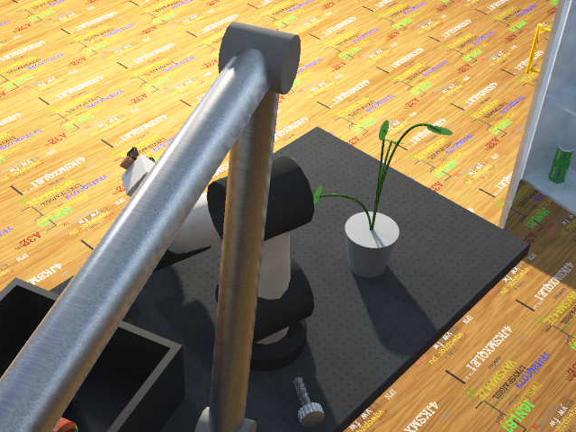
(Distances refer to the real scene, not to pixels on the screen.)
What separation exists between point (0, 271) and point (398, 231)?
1.302 m

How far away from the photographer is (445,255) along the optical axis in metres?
1.603

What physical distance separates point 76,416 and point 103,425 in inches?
1.83

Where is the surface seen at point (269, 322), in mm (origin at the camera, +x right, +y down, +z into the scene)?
(-28, 164, 1320)

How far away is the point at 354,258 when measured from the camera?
1526 millimetres

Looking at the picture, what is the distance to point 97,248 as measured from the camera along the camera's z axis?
2.170 feet

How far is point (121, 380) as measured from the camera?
135.2cm

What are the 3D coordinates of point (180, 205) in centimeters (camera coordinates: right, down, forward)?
(-8.9, -0.9, 71.0)

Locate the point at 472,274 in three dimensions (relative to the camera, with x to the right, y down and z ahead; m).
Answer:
(0.339, 0.108, 1.565)

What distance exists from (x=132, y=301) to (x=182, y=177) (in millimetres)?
119

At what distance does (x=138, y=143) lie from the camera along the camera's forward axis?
2.829 m

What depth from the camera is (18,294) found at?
1.350 meters

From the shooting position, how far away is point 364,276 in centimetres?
154.9

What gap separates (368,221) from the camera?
1.533 meters

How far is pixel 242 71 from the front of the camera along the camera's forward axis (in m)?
0.826

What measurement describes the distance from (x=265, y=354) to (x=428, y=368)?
2.990 feet
